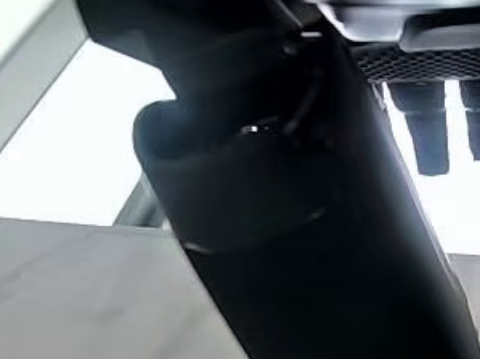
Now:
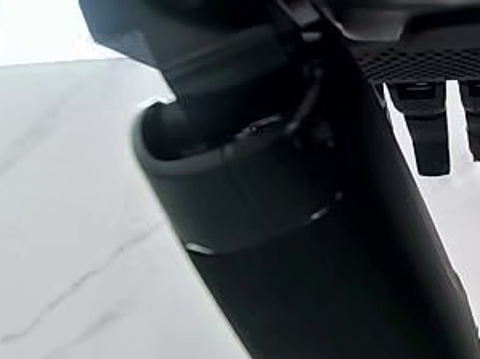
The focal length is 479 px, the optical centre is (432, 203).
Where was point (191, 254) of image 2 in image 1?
on the gripper
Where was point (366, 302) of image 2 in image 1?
on the gripper
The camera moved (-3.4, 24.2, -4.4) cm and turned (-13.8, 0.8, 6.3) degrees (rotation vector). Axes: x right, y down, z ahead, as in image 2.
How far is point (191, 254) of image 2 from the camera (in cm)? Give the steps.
Match in image 1: it moves with the camera, so can't triangulate
Estimated depth ≈ 5.7 cm
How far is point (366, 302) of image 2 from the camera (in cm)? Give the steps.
Match in image 1: it moves with the camera, so can't triangulate
Estimated depth ≈ 6.1 cm
